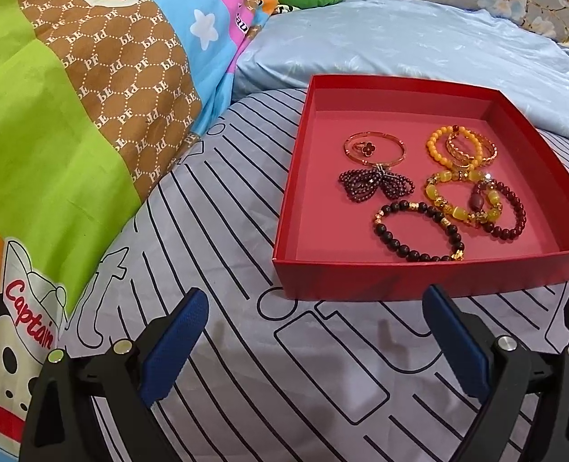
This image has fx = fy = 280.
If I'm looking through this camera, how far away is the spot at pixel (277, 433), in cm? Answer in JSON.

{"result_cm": 12.6}

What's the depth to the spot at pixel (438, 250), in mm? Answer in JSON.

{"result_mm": 177}

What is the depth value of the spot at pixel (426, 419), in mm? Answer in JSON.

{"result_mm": 116}

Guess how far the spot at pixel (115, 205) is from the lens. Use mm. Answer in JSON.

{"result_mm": 229}

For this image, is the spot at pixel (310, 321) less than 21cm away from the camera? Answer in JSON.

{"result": true}

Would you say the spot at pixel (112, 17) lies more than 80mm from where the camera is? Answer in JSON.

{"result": true}

